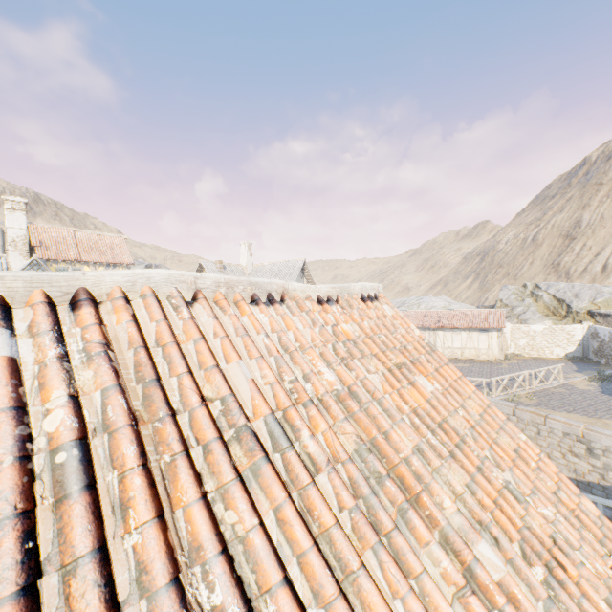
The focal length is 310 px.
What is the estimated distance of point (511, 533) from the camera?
2.21 m

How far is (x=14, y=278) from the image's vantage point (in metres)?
1.63

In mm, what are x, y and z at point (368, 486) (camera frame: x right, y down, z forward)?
(383, 1103, 1872)

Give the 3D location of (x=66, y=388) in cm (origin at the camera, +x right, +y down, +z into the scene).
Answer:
(-109, 38, 139)

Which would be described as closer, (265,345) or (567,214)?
(265,345)

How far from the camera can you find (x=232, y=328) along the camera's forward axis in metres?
2.33

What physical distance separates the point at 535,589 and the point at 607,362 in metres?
31.8

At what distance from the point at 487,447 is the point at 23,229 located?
32880 millimetres

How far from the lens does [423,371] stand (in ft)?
11.3

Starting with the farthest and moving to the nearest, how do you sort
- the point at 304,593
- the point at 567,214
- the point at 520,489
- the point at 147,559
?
the point at 567,214 > the point at 520,489 > the point at 304,593 > the point at 147,559

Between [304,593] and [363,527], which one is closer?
[304,593]

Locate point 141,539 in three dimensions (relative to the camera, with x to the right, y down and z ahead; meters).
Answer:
(-0.62, 0.88, 1.15)

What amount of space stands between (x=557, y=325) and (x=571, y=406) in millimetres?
15638

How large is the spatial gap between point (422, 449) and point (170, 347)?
2.02 metres

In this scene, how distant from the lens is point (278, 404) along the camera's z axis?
2.02 m

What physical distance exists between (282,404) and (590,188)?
88.1m

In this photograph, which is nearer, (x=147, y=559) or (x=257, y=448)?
(x=147, y=559)

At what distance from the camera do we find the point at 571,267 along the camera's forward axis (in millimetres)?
49031

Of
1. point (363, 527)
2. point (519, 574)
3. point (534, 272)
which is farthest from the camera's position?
point (534, 272)

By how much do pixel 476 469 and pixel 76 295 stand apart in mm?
3274

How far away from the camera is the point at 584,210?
58.3 metres

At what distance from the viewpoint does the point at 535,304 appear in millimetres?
32938

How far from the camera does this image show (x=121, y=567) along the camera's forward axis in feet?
3.61
